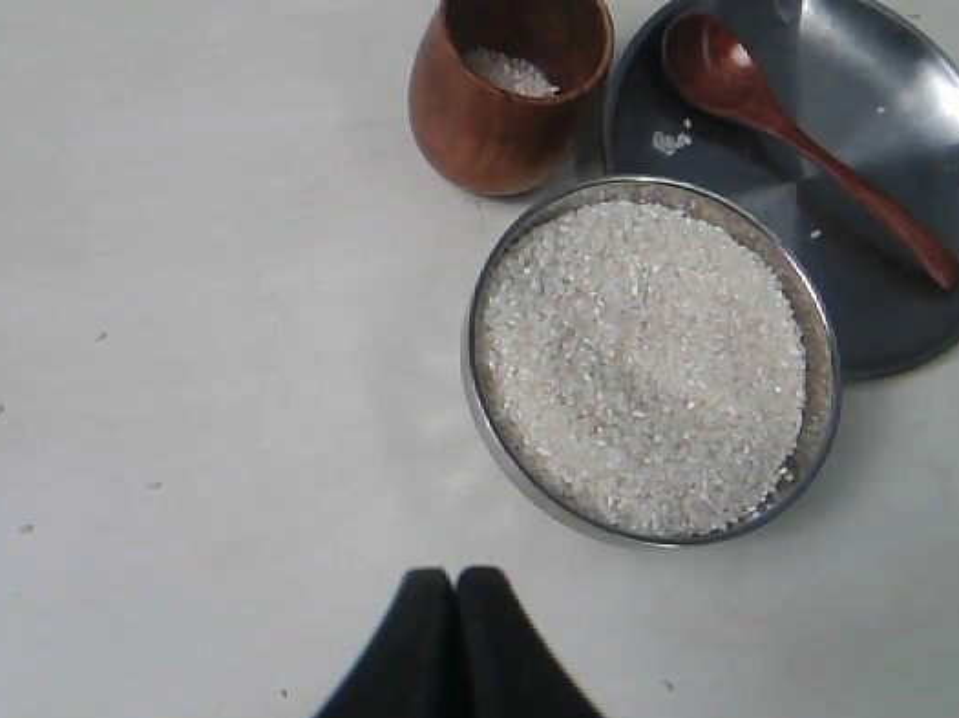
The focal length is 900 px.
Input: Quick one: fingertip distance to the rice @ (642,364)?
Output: Close to 8.9 in.
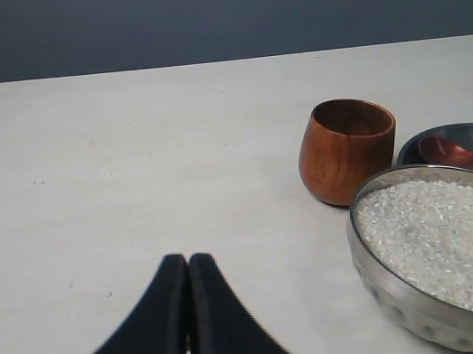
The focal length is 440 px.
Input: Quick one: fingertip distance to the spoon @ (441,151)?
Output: Close to 15.9 in.
